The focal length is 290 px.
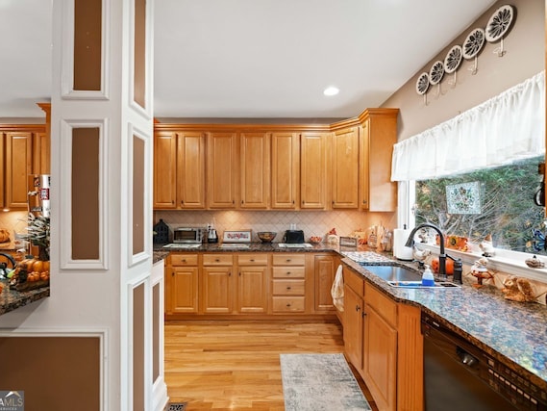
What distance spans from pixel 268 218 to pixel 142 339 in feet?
9.25

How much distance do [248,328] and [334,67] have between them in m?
3.00

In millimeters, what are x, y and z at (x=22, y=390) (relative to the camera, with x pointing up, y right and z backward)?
(-880, -1198, -1388)

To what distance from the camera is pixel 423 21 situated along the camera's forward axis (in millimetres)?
2101

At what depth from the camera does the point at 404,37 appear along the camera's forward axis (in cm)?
228

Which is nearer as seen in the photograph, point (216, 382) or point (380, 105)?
point (216, 382)

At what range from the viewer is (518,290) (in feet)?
5.30

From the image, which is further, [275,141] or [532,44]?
[275,141]

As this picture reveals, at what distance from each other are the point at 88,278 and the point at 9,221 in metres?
4.14

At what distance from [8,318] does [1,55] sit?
2438 mm

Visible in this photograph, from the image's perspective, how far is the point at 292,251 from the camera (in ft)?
12.1

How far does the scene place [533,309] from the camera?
149cm

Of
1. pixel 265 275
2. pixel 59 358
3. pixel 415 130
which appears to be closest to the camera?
pixel 59 358

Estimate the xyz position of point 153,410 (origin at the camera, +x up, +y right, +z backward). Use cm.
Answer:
(-133, -78, -189)

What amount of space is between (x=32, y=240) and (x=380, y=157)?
3263 millimetres

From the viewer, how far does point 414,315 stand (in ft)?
5.29

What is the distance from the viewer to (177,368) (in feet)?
8.67

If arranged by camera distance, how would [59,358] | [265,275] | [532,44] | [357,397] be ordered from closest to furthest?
1. [59,358]
2. [532,44]
3. [357,397]
4. [265,275]

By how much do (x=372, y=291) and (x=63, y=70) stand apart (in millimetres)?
2234

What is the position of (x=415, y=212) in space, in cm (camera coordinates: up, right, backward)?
(-7, 151, -313)

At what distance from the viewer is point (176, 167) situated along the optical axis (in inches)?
157

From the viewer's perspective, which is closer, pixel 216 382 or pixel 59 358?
pixel 59 358

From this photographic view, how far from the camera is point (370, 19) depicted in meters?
2.08
